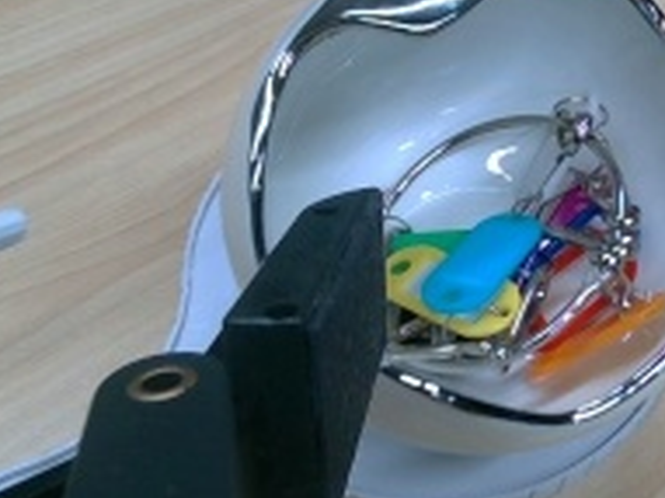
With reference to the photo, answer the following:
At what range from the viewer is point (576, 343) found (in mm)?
201

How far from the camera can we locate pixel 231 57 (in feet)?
1.074

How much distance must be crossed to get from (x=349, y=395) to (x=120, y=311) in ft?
0.650

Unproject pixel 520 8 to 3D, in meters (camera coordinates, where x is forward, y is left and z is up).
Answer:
(0.211, -0.054, 0.070)

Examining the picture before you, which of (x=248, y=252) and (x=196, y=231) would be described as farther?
(x=196, y=231)

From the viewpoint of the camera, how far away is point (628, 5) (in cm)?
19.4

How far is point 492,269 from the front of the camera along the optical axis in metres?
0.210

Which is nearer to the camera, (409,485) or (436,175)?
(409,485)

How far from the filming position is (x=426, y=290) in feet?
0.697

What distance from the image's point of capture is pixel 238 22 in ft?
1.107

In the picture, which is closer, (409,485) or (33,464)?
(409,485)

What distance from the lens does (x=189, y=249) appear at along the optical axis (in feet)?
0.873

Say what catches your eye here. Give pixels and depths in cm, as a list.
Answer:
- white bowl (485, 116): 23.9 cm
- white saucer (210, 287): 25.8 cm

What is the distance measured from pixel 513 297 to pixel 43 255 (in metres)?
0.167

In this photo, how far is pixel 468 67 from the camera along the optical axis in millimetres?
231

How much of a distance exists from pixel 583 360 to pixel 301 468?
5.34 inches

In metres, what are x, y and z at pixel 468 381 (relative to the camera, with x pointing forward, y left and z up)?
(0.202, -0.037, -0.035)

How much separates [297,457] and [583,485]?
173 mm
